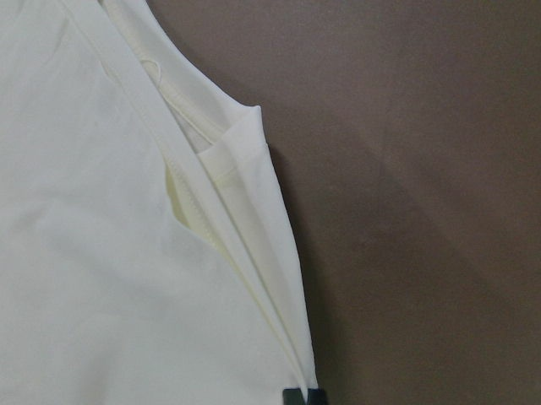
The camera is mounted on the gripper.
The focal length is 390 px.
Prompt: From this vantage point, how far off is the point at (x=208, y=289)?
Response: 22.0 centimeters

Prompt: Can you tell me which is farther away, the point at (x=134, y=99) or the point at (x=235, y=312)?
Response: The point at (x=134, y=99)

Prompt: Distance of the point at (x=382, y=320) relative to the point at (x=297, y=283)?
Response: 5.4 centimeters

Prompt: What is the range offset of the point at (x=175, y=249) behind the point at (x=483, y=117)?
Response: 3.1 centimeters

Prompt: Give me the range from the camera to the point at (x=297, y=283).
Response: 19.2 centimeters

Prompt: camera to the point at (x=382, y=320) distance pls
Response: 20.8 centimeters

